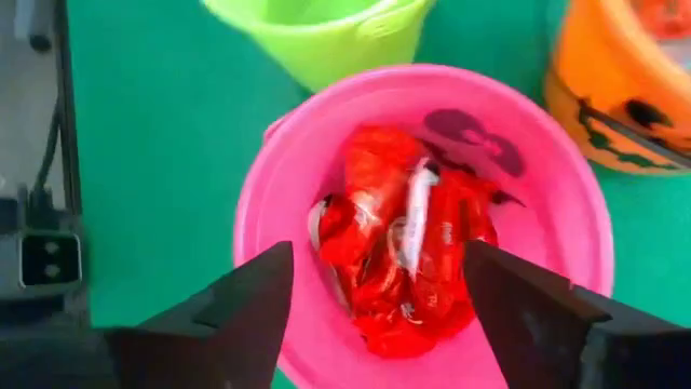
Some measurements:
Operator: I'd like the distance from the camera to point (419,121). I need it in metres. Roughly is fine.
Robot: About 0.19 m
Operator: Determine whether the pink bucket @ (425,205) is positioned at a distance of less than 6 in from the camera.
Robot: No
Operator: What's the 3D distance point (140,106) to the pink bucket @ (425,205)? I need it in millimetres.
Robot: About 277 mm
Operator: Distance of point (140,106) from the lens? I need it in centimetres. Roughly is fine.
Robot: About 32 cm
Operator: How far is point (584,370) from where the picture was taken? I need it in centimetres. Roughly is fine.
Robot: About 6 cm
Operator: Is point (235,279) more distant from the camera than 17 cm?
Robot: No
